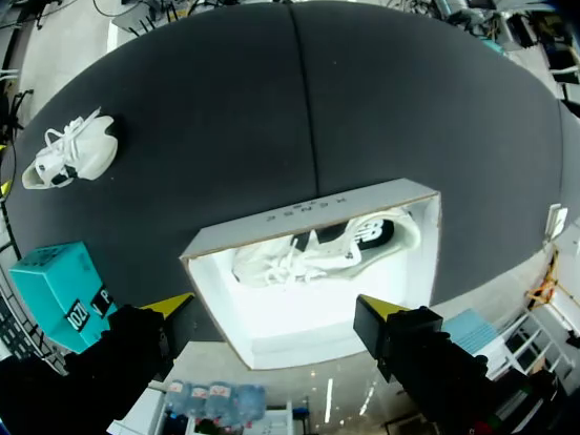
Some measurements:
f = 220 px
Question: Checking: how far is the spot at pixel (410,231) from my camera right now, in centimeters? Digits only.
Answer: 27.5

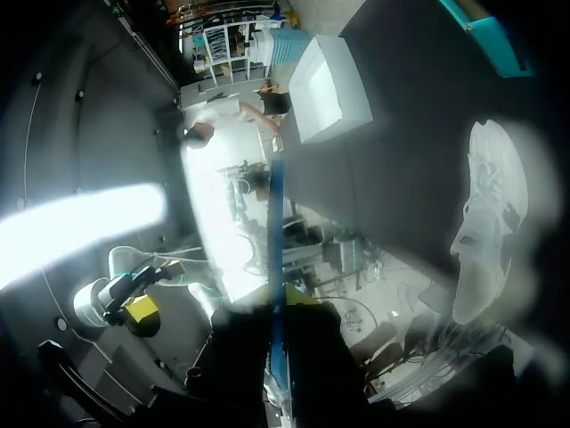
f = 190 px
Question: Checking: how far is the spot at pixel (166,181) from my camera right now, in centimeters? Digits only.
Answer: 398.3

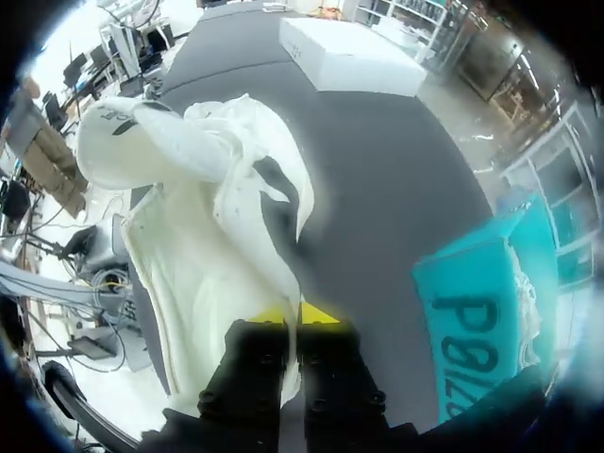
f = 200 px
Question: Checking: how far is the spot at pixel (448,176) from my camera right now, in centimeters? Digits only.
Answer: 30.4

